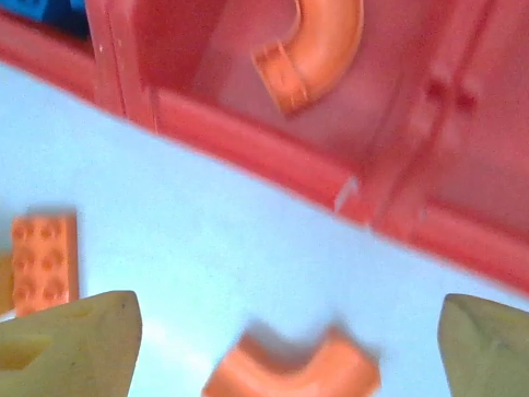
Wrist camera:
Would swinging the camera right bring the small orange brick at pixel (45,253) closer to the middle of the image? no
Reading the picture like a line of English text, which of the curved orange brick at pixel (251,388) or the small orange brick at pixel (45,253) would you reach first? the small orange brick
